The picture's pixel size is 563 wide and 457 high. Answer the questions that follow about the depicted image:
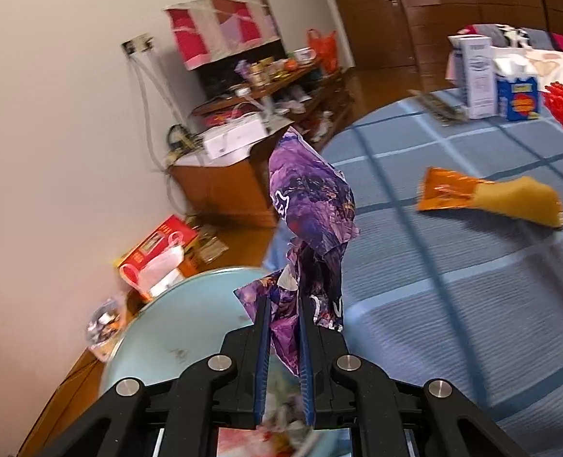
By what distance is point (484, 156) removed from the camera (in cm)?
29.1

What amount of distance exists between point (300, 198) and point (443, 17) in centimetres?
347.4

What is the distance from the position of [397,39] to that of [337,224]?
3.999 metres

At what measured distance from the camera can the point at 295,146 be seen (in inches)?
7.51

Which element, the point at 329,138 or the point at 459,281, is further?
the point at 329,138

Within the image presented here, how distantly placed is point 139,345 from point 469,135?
48.0 centimetres

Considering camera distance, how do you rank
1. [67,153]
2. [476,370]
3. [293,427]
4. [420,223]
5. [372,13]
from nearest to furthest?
[476,370] → [420,223] → [293,427] → [67,153] → [372,13]

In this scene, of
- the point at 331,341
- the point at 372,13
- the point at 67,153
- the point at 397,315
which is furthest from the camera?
the point at 372,13

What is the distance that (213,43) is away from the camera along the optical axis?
1.297 metres

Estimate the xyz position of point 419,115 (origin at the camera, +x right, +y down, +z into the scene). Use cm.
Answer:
(22.0, -18.1, 41.7)

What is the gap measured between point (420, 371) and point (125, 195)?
1334 millimetres

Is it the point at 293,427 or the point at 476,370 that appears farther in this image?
the point at 293,427

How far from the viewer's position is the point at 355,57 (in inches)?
138.79

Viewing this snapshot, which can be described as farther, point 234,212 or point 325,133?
point 325,133

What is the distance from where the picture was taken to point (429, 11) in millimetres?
2264

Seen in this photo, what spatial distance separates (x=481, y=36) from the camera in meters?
0.294

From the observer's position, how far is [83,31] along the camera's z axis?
0.884 metres

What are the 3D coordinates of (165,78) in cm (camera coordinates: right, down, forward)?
(-59.3, -76.6, 130.7)

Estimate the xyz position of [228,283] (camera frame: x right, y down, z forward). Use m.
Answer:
(-0.054, 0.056, 0.300)

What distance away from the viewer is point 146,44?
116.9 centimetres

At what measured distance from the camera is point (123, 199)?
3.929 ft

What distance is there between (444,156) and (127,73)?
138.5 centimetres

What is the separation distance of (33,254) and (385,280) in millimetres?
1216
